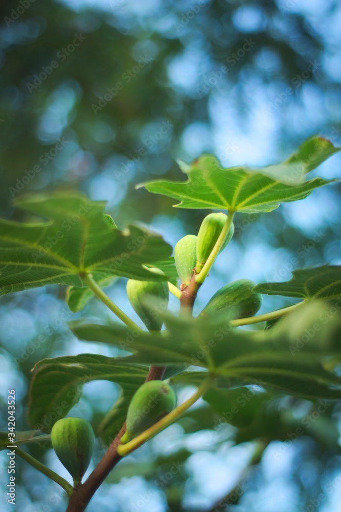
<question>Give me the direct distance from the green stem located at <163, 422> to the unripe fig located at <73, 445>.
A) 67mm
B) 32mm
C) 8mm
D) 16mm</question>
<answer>A)</answer>
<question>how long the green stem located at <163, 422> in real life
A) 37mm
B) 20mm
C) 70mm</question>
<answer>C)</answer>
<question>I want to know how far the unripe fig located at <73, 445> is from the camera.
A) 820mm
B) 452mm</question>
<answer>B)</answer>
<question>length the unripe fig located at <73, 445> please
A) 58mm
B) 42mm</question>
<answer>B)</answer>
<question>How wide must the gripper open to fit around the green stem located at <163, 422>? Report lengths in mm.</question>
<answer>5mm.</answer>
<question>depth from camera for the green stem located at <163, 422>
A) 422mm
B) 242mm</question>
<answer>A)</answer>
